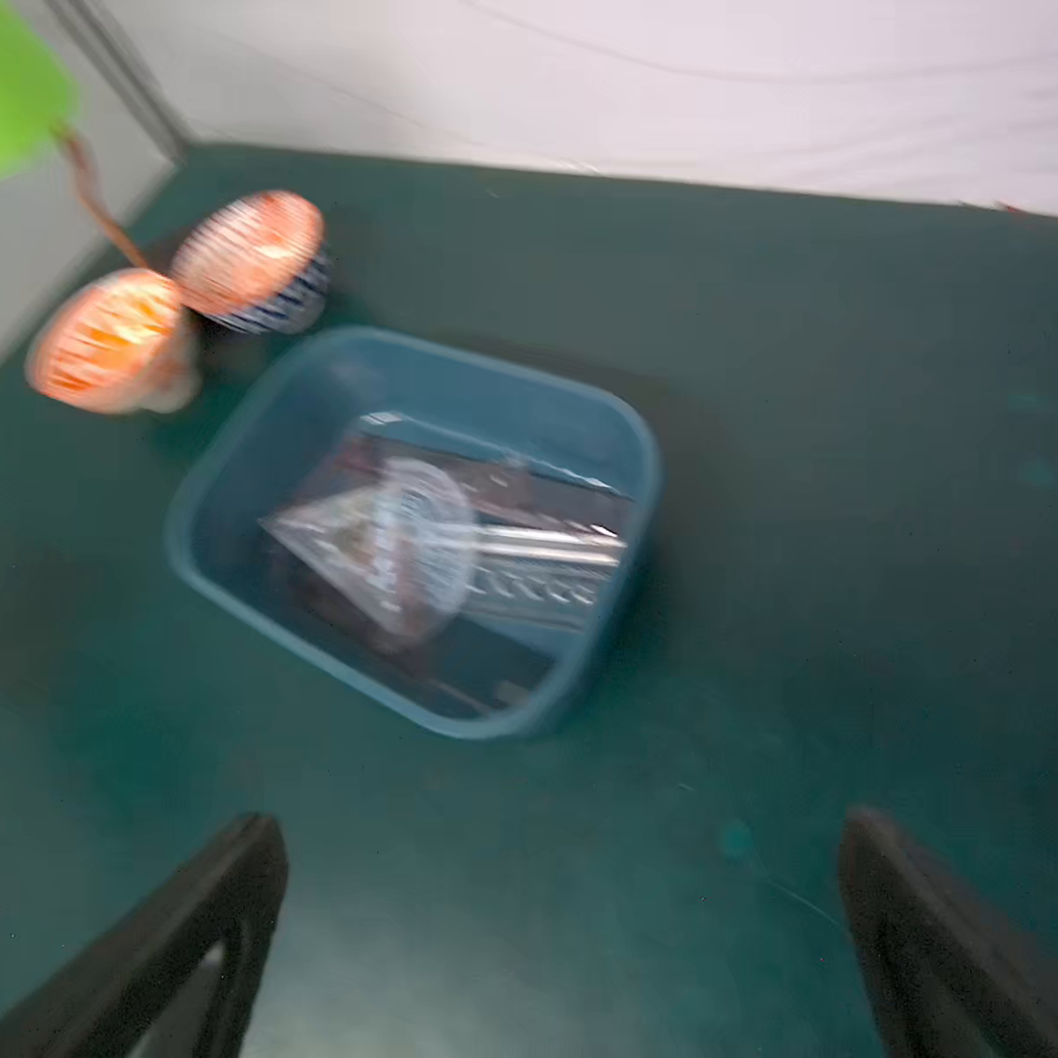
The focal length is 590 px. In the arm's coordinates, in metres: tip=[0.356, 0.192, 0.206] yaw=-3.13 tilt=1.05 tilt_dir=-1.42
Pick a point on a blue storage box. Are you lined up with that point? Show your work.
Blue storage box: at (454, 402)
Going straight down, the gripper lands at: (651, 903)
Gap right in the image: about -0.094 m
Gap up in the image: about 0.247 m
Image right, in the arm's axes = (cos(yaw), sin(yaw)) = (cos(-3.13), sin(-3.13)) = (-1.000, -0.012)
Image up, in the arm's axes = (-sin(yaw), cos(yaw)) = (0.012, -1.000)
Move = gap right * image right + gap up * image up = -0.094 * (-1.000, -0.012) + 0.247 * (0.012, -1.000) = (0.097, -0.246) m
Target = tip + move = (0.356, 0.192) + (0.097, -0.246) = (0.453, -0.054) m
Distance to move = sqrt(0.097^2 + (-0.246)^2) = 0.264 m
Lined up (within 0.02 m)? 0.264 >= 0.02, so no
